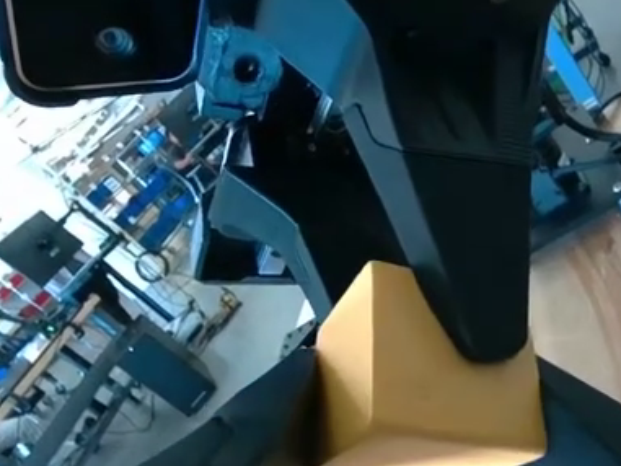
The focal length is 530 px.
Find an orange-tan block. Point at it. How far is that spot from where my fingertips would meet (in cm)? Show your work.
Where the fingertips would meet: at (414, 377), depth: about 11.0 cm
Orange-tan block: at (432, 413), depth: about 8.1 cm
Forward = object depth - fingertip depth = 8.1 - 11.0 = -2.9 cm
Right of the fingertips: about 0.0 cm
Down from the fingertips: about 0.1 cm
Total distance = sqrt(forward^2 + right^2 + down^2) = sqrt((-2.9)^2 + 0.0^2 + 0.1^2) = 2.9 cm
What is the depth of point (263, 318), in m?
3.90
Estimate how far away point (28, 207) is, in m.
4.25
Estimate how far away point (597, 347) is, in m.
0.38
